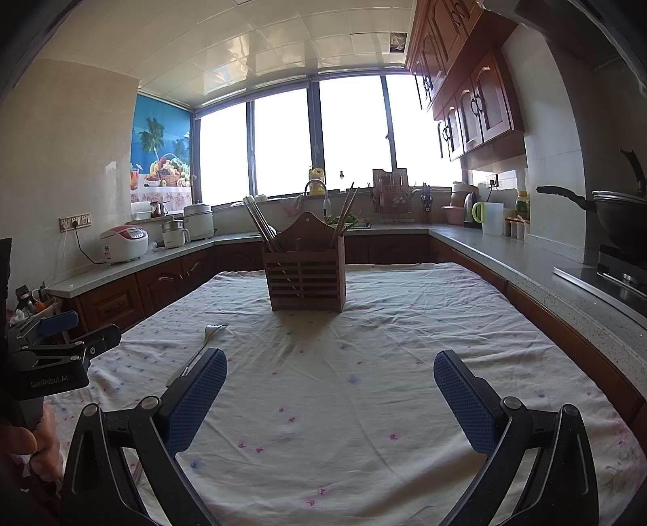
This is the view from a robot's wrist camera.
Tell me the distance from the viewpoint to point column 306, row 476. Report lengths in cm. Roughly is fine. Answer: Around 15 cm
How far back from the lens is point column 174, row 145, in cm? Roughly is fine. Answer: Around 185 cm
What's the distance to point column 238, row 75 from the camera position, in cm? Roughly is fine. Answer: Around 163 cm
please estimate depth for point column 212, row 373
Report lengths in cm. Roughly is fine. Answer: Around 9 cm
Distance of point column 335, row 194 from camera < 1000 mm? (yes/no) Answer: No
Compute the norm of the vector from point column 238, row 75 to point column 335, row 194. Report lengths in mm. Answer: Around 1530 mm
